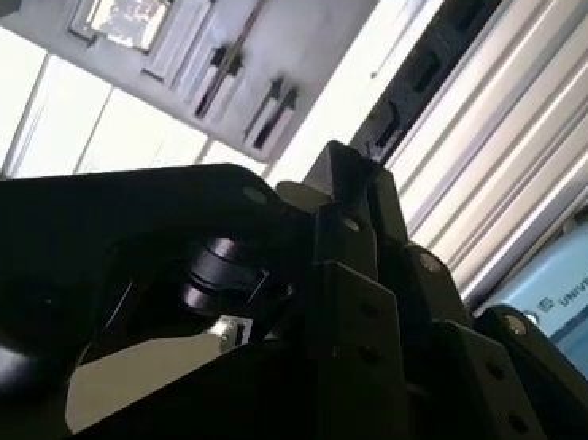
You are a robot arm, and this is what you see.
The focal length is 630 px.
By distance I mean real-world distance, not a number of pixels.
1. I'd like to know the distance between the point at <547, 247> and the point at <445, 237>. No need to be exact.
It's about 6 cm.
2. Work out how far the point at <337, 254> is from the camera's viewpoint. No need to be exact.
Depth: 10 cm.
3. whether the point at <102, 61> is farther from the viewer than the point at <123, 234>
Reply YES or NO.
YES.
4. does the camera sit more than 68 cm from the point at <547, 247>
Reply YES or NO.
NO.
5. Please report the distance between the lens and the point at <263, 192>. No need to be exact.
About 11 cm from the camera.
